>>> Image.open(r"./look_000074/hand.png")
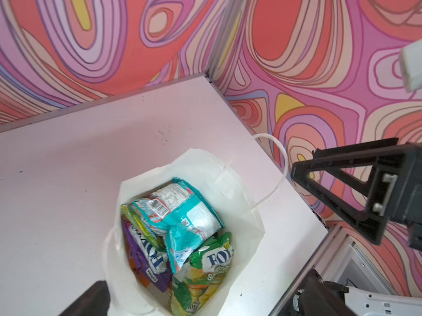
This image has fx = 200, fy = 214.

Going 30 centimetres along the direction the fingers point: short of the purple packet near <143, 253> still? no
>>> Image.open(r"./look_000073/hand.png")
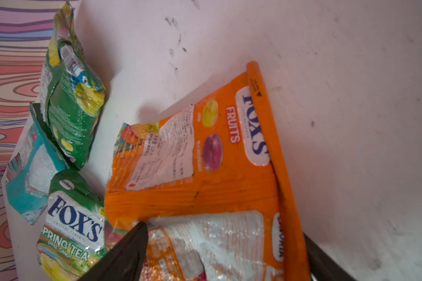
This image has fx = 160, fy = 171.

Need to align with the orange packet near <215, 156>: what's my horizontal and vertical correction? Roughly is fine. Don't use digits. zero centimetres right, then four centimetres up
